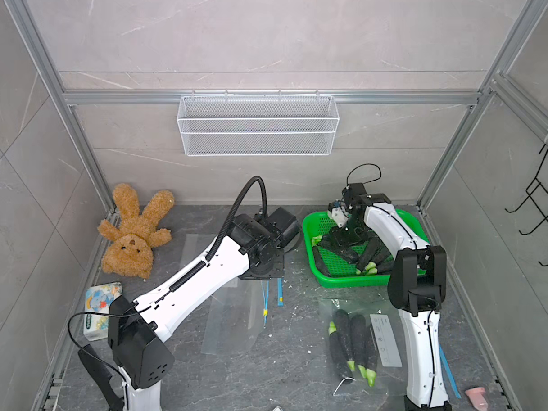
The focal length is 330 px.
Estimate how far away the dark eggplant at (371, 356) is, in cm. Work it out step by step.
True span: about 15.2 cm
Opposite edges: (371, 325), (371, 387)
Apparent span = 387 - 325 = 62 px
Depth = focal length * true span / apparent span = 330 * 15.2 / 62 = 80.9 cm
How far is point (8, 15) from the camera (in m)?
0.761
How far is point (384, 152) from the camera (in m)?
1.099
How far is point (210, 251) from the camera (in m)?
0.519
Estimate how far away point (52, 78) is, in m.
0.875
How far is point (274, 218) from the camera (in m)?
0.613
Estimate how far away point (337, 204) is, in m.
1.010
